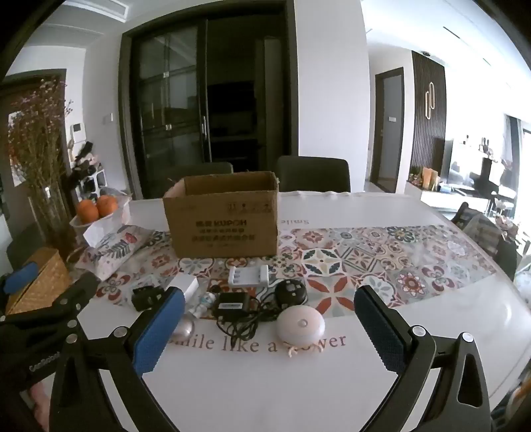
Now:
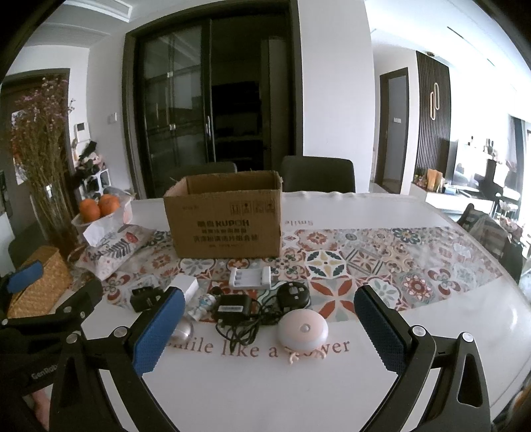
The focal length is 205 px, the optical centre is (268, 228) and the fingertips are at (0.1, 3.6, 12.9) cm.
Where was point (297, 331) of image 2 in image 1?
[295, 326]
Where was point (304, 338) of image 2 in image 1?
[302, 333]
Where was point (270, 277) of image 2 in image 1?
[268, 275]
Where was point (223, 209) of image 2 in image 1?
[221, 209]
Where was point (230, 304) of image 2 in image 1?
[229, 301]
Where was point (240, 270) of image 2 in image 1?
[239, 269]
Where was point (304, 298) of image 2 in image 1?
[301, 295]
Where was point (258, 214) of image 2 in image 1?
[255, 214]
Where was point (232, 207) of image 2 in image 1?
[229, 207]
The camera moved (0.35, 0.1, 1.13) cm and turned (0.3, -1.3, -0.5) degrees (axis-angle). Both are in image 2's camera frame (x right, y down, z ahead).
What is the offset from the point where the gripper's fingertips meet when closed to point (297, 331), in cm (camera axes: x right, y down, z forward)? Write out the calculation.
In image 1: (295, 326)
Lens distortion: too large to triangulate
Estimated depth ≈ 23.9 cm
Right of the camera ≈ 3.7 cm
Down from the camera ≈ 13.2 cm
Offset = (right, down, depth) - fingertips = (3.7, 13.2, 23.9) - (0.1, 3.6, 12.9) = (3.6, 9.6, 11.0) cm
If I closed now, would that point be between the fingertips? no
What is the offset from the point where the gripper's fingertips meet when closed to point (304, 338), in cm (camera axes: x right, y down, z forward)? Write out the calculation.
In image 1: (302, 333)
Lens distortion: too large to triangulate
Estimated depth ≈ 23.0 cm
Right of the camera ≈ 4.5 cm
Down from the camera ≈ 13.8 cm
Offset = (right, down, depth) - fingertips = (4.5, 13.8, 23.0) - (0.1, 3.6, 12.9) = (4.4, 10.2, 10.1) cm
If I closed now, would that point be between the fingertips? no
